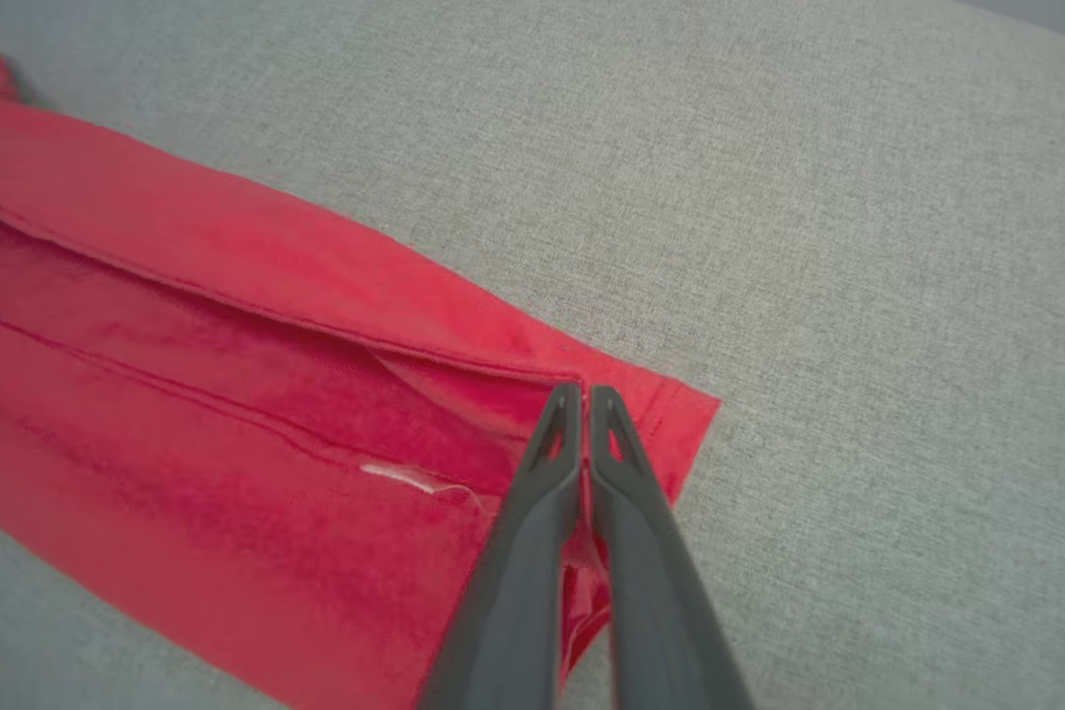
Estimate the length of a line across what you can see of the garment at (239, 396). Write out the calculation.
Real size: about 15.4 cm
Endpoints: (131, 615), (330, 213)
Size in pixels = sqrt((330 - 131)^2 + (615 - 213)^2) = 449 px
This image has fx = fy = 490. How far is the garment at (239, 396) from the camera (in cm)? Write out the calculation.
Depth = focal length * real size / size in pixels = 490 * 15.4 / 449 = 16.8 cm
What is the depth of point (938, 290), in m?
0.181
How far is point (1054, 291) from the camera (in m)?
0.181
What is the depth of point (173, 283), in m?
0.169
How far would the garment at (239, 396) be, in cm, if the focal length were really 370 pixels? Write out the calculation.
Depth = focal length * real size / size in pixels = 370 * 15.4 / 449 = 12.7 cm
